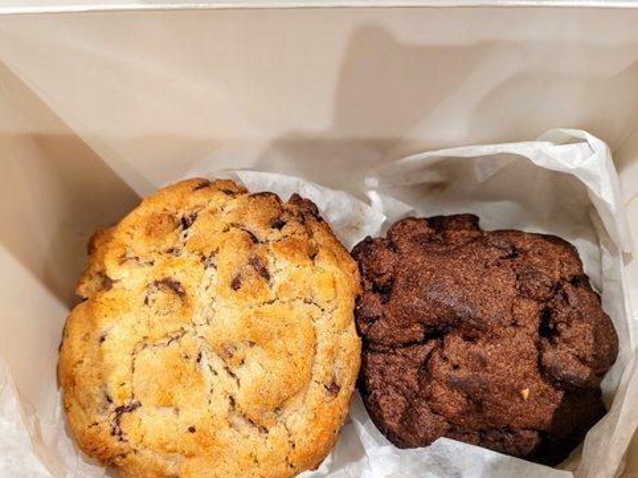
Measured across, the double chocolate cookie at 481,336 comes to 0.090 m.
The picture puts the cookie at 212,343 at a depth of 0.338 m.
